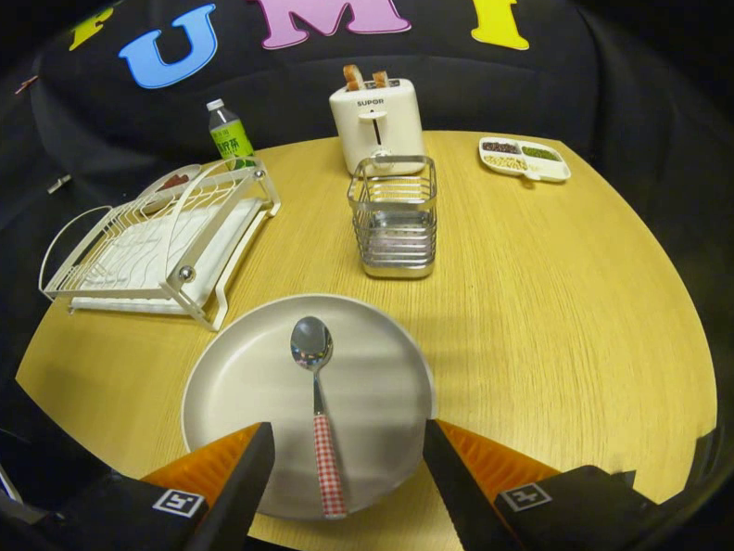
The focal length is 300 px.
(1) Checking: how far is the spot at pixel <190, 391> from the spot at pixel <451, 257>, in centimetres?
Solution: It's about 28.8 centimetres.
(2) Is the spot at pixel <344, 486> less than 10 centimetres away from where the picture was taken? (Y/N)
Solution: N
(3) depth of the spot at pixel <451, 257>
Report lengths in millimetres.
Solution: Roughly 304 millimetres from the viewpoint.
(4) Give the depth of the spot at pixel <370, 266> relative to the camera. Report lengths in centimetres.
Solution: Roughly 28.8 centimetres from the viewpoint.
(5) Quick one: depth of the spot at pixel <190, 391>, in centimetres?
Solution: Around 20.8 centimetres.
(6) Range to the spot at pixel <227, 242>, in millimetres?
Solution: About 366 millimetres.
